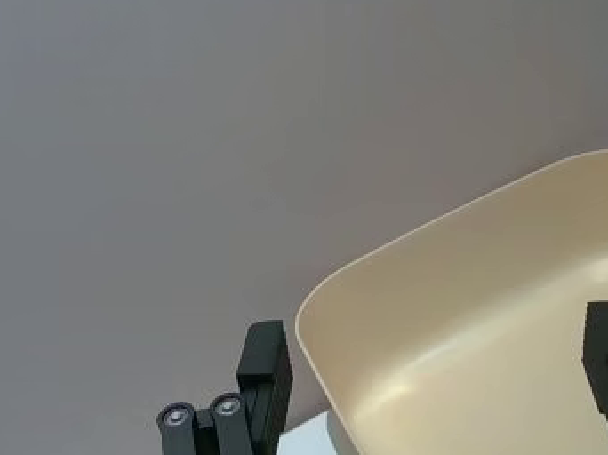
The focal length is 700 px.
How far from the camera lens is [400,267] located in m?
0.39

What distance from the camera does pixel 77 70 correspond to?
0.30m

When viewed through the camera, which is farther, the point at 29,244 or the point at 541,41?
the point at 541,41

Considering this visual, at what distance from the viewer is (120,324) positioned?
0.35 meters

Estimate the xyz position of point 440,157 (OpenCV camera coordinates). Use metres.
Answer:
(0.078, -0.040, 0.392)

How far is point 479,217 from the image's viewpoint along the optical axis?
0.40 meters

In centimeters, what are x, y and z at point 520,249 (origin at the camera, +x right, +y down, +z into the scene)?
(13.2, 1.4, 41.5)

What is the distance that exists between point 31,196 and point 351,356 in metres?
0.18

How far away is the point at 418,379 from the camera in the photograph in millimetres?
391

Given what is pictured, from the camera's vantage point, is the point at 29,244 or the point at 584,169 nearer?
the point at 29,244

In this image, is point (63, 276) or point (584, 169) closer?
point (63, 276)

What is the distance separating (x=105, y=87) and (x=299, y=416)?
8.74 inches

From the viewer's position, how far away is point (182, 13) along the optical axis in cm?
31.2

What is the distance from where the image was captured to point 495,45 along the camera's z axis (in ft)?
1.25

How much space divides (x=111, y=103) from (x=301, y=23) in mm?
95

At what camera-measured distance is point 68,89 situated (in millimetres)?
306

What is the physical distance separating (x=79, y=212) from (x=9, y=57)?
0.07 meters

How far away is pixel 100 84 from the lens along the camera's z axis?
310 millimetres

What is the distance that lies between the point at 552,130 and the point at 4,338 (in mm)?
318

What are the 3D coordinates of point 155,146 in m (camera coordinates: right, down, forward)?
(-0.066, -0.037, 0.329)

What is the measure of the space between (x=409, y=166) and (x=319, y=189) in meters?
0.06
